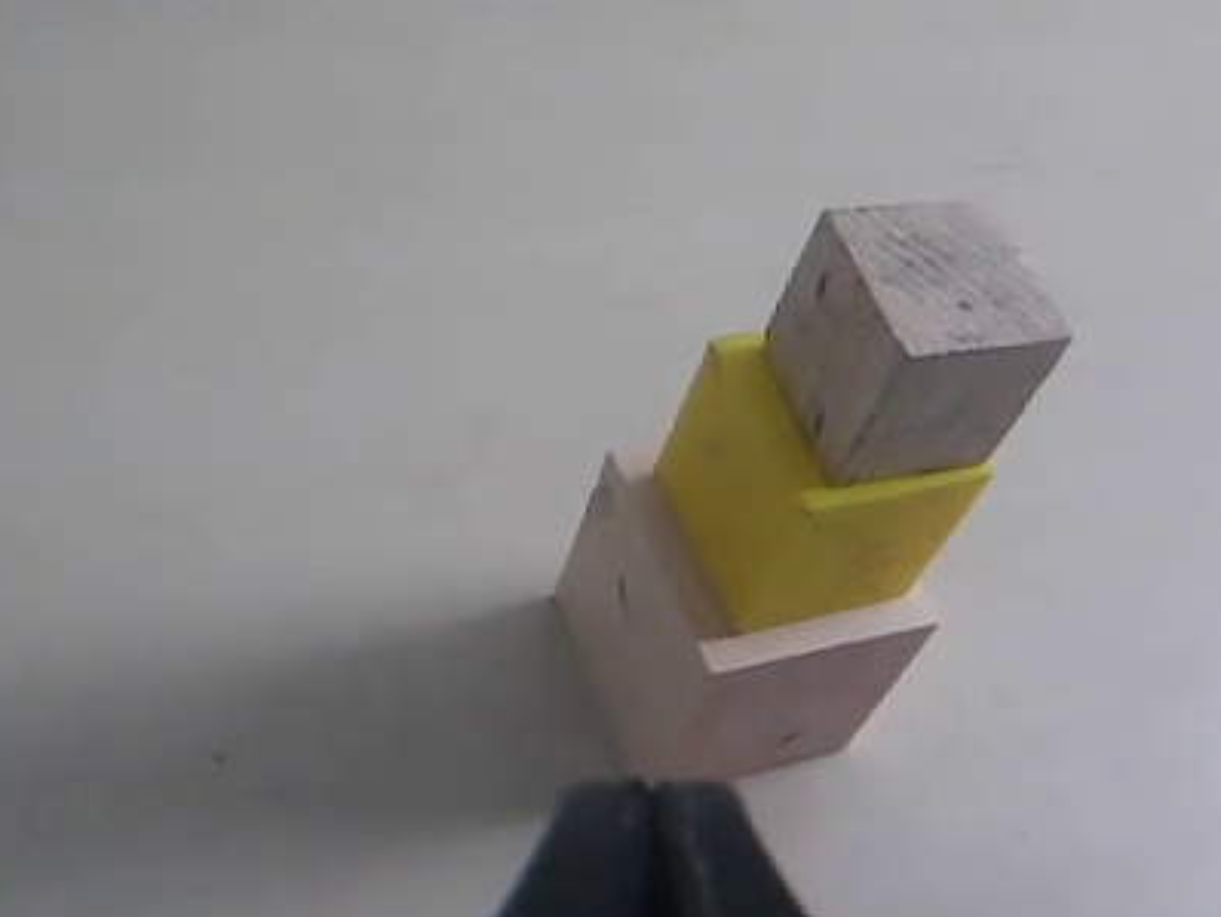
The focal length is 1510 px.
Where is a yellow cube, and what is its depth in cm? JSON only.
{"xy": [793, 547], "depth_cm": 39.4}
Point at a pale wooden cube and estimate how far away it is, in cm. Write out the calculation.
Location: (915, 338)
Opposite edges: (772, 357), (1060, 315)
Apparent span = sqrt((1060 - 772)^2 + (357 - 315)^2) = 291 px
True span ≈ 7.3 cm
Distance from the camera = focal length * true span / apparent span = 1510 * 7.3 / 291 = 37.9 cm
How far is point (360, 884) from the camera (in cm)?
43.2
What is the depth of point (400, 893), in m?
0.43
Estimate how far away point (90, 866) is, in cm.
41.7
